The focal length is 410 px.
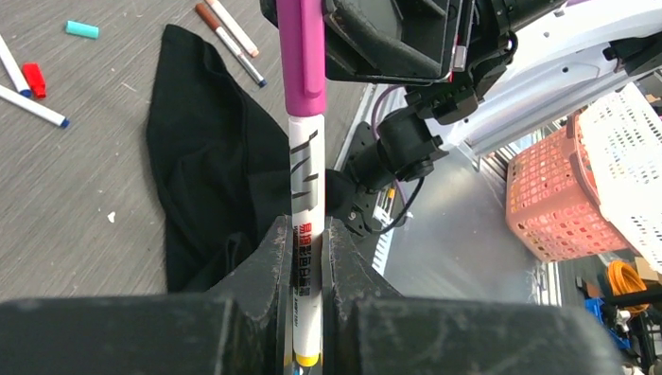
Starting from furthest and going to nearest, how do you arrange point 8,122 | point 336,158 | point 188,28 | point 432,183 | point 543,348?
1. point 432,183
2. point 336,158
3. point 188,28
4. point 8,122
5. point 543,348

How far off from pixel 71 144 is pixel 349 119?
40.8 centimetres

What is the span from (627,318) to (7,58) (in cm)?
370.2

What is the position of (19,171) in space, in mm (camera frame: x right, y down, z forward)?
(-269, -14, 336)

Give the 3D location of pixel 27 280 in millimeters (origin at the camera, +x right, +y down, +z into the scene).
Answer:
(-241, 74, 312)

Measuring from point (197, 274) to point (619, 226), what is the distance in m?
0.693

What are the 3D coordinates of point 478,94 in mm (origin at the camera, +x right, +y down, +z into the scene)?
(109, -69, 307)

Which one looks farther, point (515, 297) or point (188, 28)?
point (515, 297)

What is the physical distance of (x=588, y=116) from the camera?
83.8 cm

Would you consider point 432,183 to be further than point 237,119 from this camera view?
Yes

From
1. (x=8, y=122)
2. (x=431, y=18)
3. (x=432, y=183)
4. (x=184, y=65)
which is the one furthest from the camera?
(x=432, y=183)

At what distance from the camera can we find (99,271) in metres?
0.347

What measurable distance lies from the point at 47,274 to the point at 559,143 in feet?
2.904

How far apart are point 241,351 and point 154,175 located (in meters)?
0.394

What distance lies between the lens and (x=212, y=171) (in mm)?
438

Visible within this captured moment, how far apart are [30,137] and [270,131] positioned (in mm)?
249

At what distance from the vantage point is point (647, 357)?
2.956 m

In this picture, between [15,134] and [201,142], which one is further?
[201,142]

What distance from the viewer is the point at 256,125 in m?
0.492

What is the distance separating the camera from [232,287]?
8.2 cm

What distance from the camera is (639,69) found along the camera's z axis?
0.414 metres

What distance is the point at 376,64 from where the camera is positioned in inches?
5.71

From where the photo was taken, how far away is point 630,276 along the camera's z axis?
3262 mm
